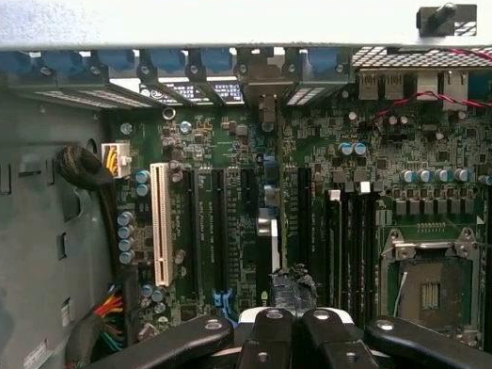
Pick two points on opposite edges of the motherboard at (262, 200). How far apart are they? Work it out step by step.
Actual size ≈ 27.8 cm
Edges: (117, 194), (489, 211)
Size in pixels = √((489 − 117)² + (211 − 194)²) = 372 px
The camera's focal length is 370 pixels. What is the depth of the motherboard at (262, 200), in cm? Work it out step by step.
Depth = focal length × actual size / size in pixels = 370 × 27.8 / 372 = 27.7 cm
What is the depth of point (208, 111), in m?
0.267
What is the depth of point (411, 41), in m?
0.119
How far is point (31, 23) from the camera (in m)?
0.113
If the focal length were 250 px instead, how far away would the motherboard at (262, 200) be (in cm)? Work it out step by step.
Depth = focal length × actual size / size in pixels = 250 × 27.8 / 372 = 18.7 cm
